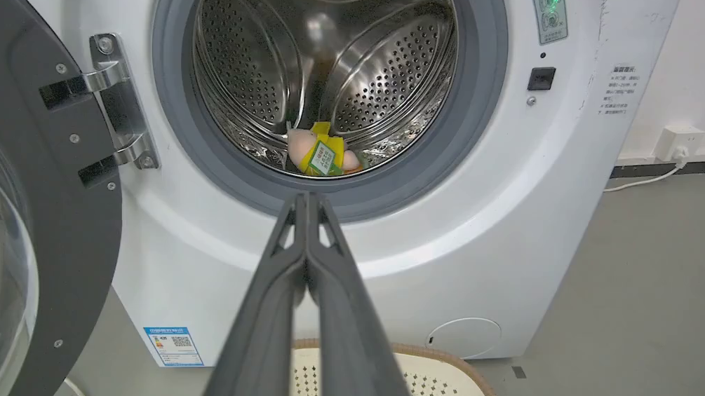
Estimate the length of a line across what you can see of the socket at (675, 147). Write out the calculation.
Real size: about 10.1 cm
Endpoints: (669, 161), (686, 126)
Apparent size = sqrt((686 - 669)^2 + (161 - 126)^2) = 39 px
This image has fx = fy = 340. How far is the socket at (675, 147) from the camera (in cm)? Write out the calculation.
Distance = focal length * real size / apparent size = 340 * 10.1 / 39 = 88.1 cm
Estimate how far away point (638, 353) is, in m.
0.558
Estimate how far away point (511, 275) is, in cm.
44.0
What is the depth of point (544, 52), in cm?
31.2
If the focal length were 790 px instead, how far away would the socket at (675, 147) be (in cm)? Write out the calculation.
Distance = focal length * real size / apparent size = 790 * 10.1 / 39 = 204.6 cm
